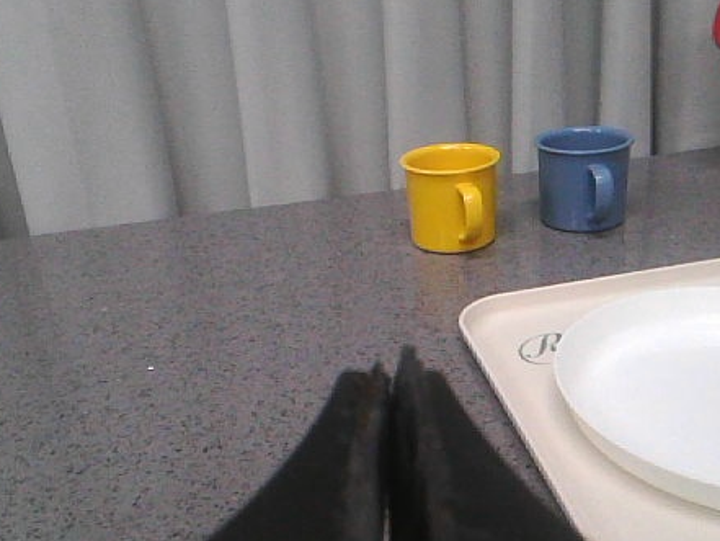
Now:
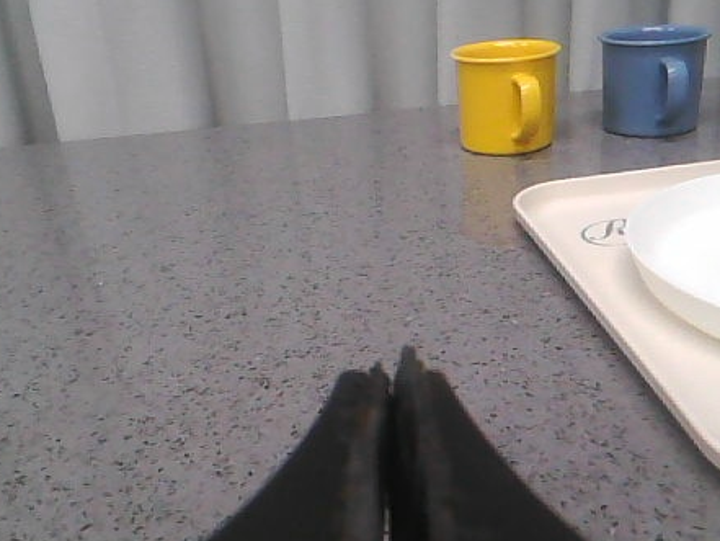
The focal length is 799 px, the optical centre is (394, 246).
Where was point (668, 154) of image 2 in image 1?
[598, 253]
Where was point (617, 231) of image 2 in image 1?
[551, 347]
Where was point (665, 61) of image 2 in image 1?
[592, 168]
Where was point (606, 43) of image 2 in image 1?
[541, 149]
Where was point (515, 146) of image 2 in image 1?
[461, 245]
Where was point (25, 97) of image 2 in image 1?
out of view
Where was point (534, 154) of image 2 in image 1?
[479, 252]
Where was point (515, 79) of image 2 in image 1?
[458, 188]
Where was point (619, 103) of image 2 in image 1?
[554, 203]
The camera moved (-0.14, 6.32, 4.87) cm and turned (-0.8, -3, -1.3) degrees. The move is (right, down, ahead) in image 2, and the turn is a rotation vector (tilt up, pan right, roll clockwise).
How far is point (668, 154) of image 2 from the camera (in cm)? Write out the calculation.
In image 1: (598, 253)
Lens distortion: small
Corrected for the turn = (598, 253) rotated by (0.8, 3, 1.3) degrees = (643, 247)
Shift in y = 247 − 154 = 93 px
Pixels from centre = 247 − 246 = 1 px
Depth = (focal length × move down − pixels from centre × move ahead) ÷ shift = (799 × 6.32 − 1 × 4.87) ÷ 93 = (5049.68 − 4.87) ÷ 93 = 5044.81 ÷ 93 = 54.2 cm
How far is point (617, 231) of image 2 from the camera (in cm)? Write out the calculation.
In image 1: (551, 347)
Lens distortion: small
Corrected for the turn = (551, 347) rotated by (0.8, 3, 1.3) degrees = (592, 341)
Shift in y = 341 − 231 = 110 px
Pixels from centre = 341 − 246 = 95 px
Depth = (focal length × move down − pixels from centre × move ahead) ÷ shift = (799 × 6.32 − 95 × 4.87) ÷ 110 = (5049.68 − 462.65) ÷ 110 = 4587.03 ÷ 110 = 41.7 cm
